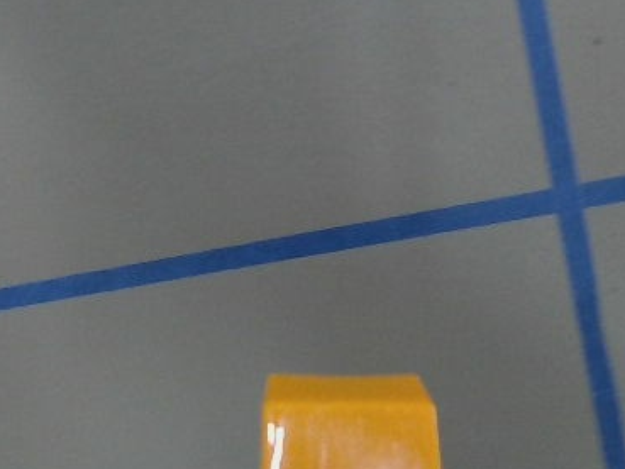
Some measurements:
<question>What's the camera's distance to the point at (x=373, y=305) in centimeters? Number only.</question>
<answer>31.9</answer>
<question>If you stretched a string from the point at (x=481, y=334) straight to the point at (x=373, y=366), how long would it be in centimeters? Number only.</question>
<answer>4.5</answer>
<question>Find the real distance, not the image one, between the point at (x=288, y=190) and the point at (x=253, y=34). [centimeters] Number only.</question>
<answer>6.4</answer>
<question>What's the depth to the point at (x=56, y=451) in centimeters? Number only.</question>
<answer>34.7</answer>
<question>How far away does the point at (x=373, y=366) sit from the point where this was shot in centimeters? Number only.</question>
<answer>32.3</answer>
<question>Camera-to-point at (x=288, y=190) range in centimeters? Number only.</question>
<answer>31.4</answer>
